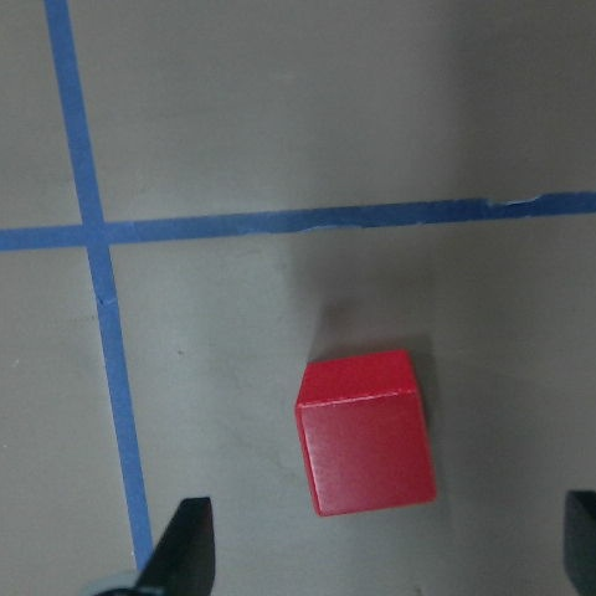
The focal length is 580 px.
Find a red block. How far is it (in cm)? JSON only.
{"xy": [363, 431], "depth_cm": 21.8}
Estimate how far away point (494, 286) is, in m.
0.26
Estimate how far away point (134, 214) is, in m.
0.26
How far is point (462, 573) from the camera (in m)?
0.29
